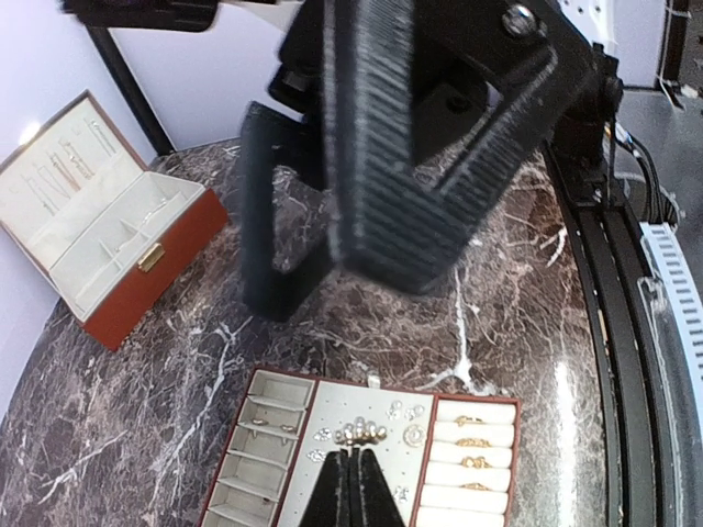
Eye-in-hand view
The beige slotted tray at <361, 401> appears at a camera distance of 0.261m.
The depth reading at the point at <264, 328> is 0.355m.
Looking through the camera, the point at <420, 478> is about 0.215m away.
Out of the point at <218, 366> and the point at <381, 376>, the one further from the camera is the point at <218, 366>.
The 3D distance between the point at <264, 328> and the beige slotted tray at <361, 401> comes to 0.135m.
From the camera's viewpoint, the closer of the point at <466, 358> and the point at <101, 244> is the point at <466, 358>.
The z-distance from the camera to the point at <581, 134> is 0.342m.
